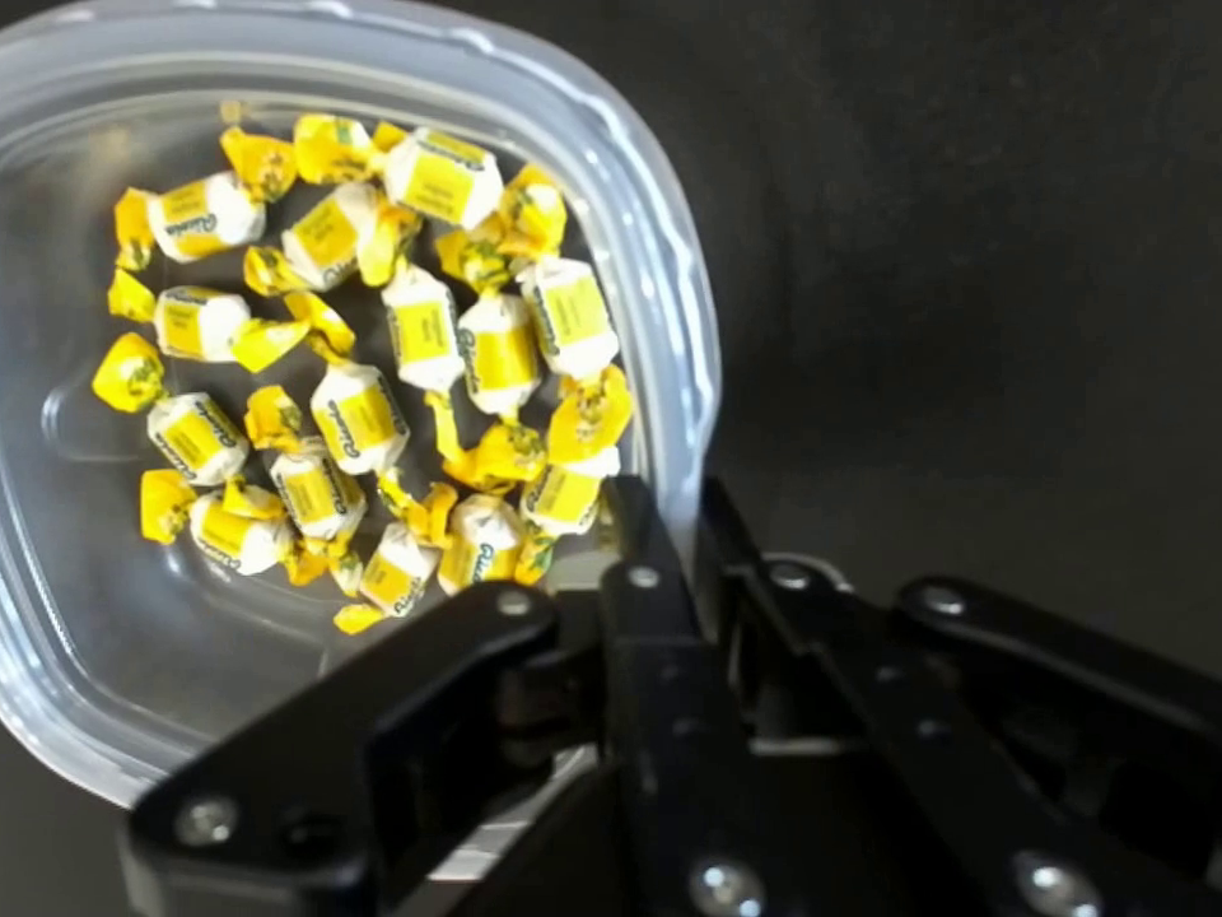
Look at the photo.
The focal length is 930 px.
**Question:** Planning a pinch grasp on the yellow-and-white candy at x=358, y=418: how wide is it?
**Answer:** approx. 0.7 inches

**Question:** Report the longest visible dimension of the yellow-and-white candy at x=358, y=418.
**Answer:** approx. 1.0 inches

